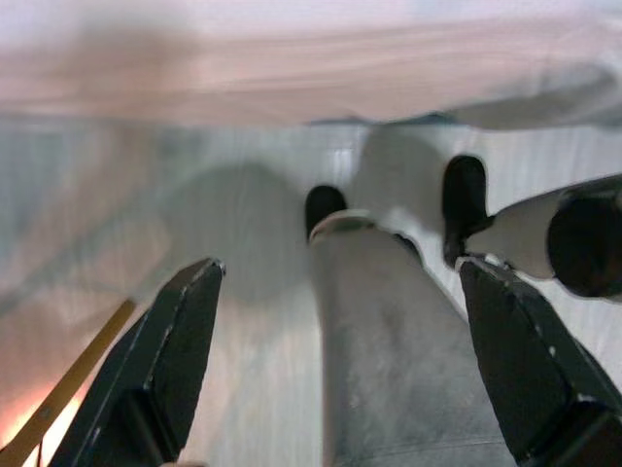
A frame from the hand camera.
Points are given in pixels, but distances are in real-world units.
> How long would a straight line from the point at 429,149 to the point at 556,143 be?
20.9 cm
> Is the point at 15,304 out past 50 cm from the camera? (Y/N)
Y
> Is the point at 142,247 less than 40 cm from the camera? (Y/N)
N
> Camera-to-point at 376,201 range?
64.7 cm
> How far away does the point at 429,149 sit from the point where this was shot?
62.8 cm
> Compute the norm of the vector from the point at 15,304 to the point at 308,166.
52.4 cm
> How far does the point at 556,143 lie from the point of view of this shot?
63.5 cm
